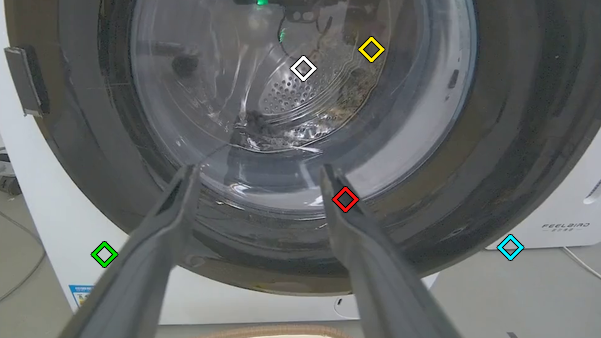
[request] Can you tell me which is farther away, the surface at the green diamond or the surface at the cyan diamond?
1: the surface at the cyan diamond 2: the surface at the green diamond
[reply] 1: the surface at the cyan diamond
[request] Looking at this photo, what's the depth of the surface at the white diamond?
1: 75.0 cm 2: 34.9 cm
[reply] 2: 34.9 cm
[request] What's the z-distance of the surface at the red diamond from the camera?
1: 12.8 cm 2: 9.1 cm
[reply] 2: 9.1 cm
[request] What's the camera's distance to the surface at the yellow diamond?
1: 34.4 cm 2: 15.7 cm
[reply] 1: 34.4 cm
